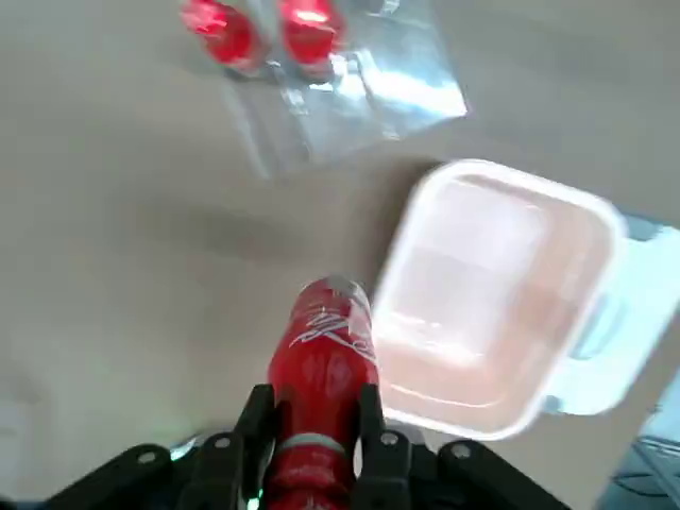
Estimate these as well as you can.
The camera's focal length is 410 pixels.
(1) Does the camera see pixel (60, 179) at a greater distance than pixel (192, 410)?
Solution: nope
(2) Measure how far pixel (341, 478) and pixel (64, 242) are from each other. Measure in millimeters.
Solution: 627
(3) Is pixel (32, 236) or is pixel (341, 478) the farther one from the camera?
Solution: pixel (32, 236)
